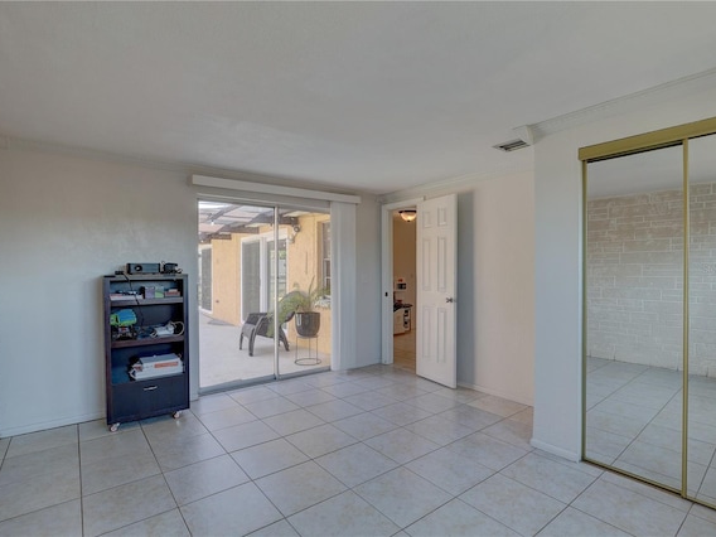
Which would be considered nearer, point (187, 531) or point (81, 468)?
point (187, 531)

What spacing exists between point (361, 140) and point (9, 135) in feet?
8.96

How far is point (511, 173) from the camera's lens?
3.90 metres

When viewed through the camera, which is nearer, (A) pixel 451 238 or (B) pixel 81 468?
(B) pixel 81 468

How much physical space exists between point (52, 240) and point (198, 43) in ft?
8.08

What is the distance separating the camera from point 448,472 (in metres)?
2.54

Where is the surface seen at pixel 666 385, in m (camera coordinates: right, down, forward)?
(1.98, 0.75, 2.51)

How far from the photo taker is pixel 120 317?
3208mm

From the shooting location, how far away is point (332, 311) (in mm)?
4917

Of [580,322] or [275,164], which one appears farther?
[275,164]

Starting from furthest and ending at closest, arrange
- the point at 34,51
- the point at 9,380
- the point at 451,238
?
the point at 451,238
the point at 9,380
the point at 34,51

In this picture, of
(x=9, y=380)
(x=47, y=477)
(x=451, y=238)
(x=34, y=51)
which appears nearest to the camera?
(x=34, y=51)

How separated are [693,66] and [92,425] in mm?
4807

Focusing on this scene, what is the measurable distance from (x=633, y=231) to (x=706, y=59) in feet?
3.47

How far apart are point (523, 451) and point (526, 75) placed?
2525mm

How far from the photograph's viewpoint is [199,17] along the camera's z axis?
152 centimetres

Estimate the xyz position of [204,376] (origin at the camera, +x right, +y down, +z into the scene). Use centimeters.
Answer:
(-173, 121, 421)

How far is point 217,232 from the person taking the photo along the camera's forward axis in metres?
4.42

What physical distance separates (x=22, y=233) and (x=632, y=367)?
474cm

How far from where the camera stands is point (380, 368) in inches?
200

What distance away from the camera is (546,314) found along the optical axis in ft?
9.35

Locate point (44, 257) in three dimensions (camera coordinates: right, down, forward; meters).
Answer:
(-2.63, -0.09, 3.08)

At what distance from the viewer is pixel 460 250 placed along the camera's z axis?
4407 mm
